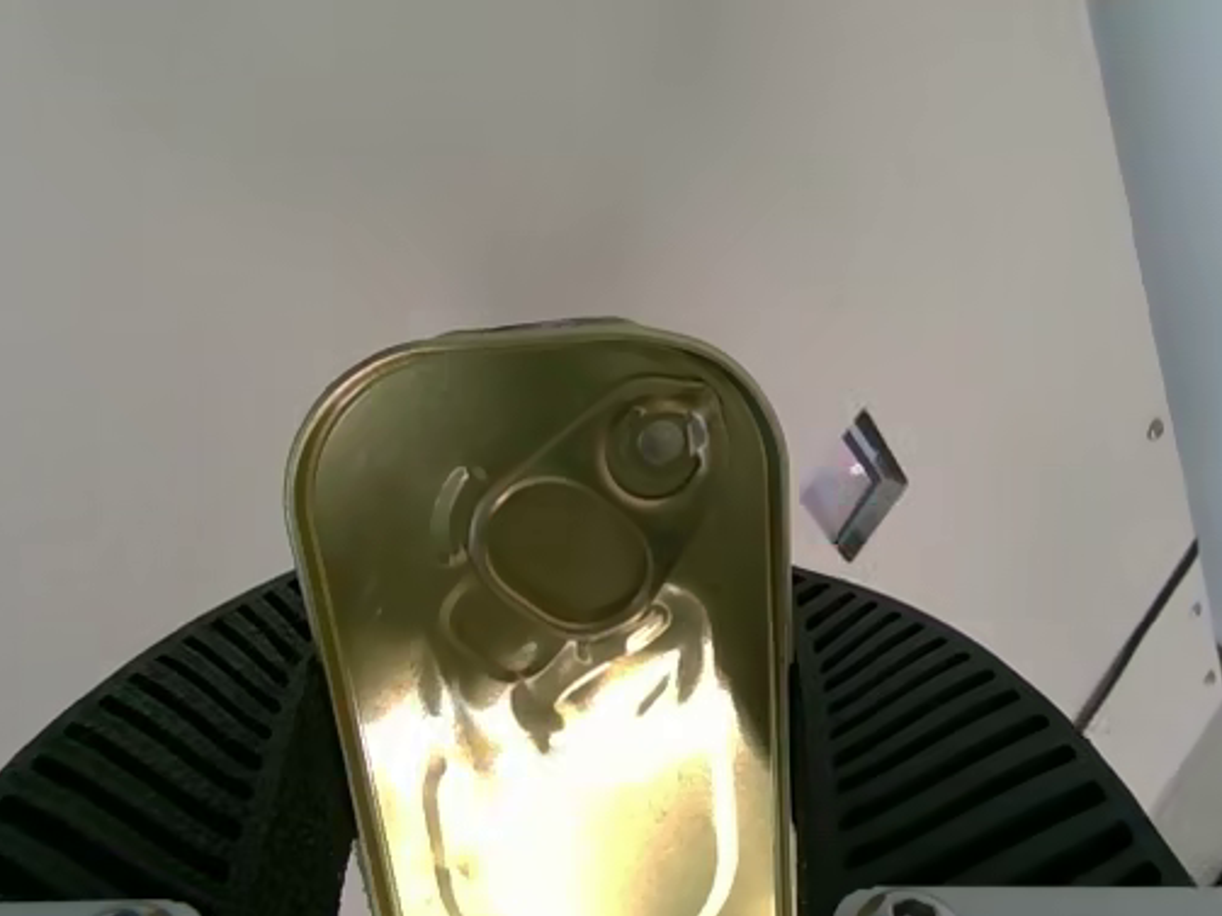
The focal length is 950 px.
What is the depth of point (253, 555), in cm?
27.4
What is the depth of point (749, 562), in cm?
10.9
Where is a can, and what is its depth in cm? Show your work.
Position in the image: (538, 521)
Edges: (336, 714), (785, 666)
Apparent size = √((785 - 336)² + (714 - 666)²) = 452 px
Actual size ≈ 5.2 cm
Distance from the camera = focal length · actual size / apparent size = 950 · 5.2 / 452 = 10.9 cm
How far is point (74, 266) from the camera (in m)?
0.22
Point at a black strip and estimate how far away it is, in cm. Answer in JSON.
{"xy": [1138, 637], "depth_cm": 72.7}
